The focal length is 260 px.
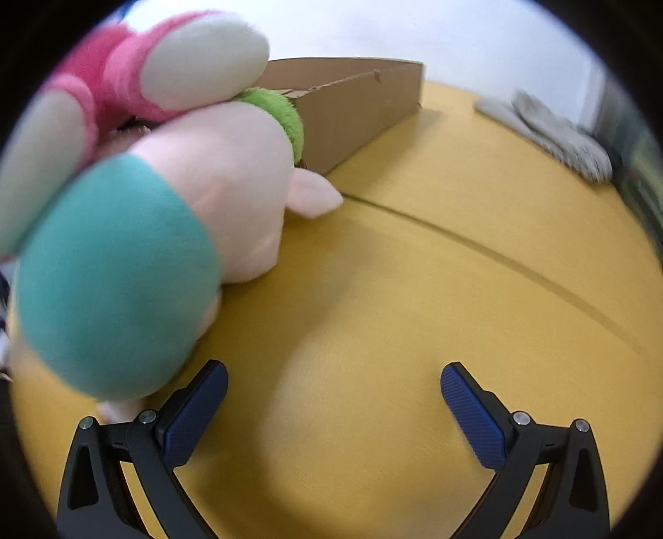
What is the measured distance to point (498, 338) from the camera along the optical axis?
0.12 metres

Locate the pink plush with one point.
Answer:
(124, 83)

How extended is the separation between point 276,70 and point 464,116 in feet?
1.35

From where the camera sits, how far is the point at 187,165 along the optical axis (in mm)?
75

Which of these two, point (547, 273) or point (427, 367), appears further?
point (547, 273)

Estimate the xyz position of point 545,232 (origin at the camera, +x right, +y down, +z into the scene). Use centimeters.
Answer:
(19.6, -5.0, 17.2)

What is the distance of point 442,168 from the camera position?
8.80 inches

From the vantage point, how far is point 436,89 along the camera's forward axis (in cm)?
51.2

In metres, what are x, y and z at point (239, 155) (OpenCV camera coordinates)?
(-0.038, -0.053, 0.088)

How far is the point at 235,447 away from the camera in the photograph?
0.316ft

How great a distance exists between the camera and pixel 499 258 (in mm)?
154

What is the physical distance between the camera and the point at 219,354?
0.406ft

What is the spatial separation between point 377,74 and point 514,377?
29.7 centimetres

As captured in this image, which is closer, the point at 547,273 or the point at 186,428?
the point at 186,428

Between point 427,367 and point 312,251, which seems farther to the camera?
point 312,251

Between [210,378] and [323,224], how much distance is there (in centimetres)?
12.5

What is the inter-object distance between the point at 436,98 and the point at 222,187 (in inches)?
23.38

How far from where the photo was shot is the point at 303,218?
0.18 metres
